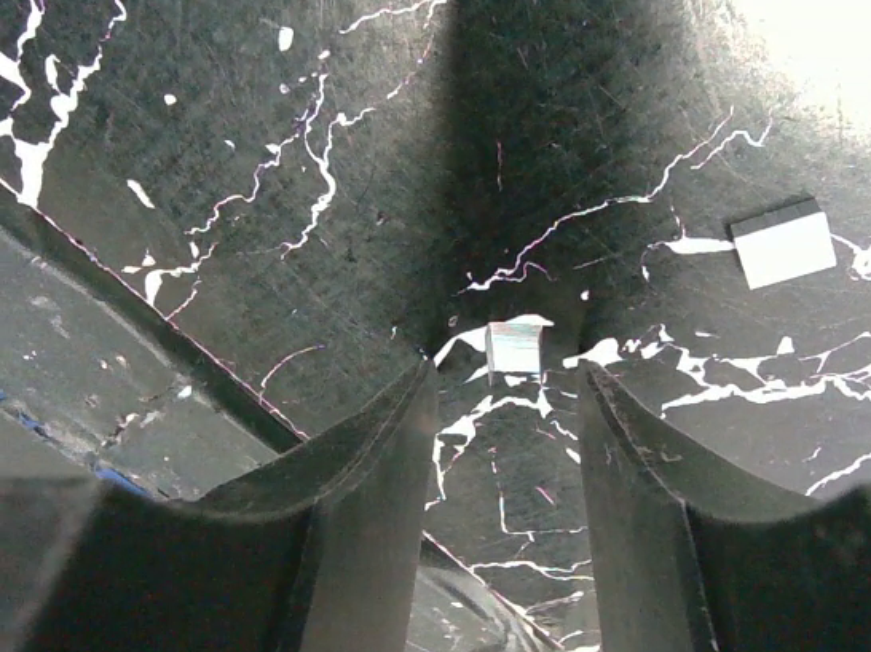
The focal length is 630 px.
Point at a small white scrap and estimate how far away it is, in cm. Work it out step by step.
Position in the image: (785, 246)
Edges: (774, 212), (795, 278)
Span in the image = √((795 - 774)² + (278 - 212)²) = 69 px
Actual span ≈ 1.4 cm
Distance = focal length · actual span / span in the image = 630 · 1.4 / 69 = 12.8 cm
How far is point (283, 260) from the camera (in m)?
0.145
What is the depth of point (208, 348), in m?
0.165
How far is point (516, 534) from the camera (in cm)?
19.4
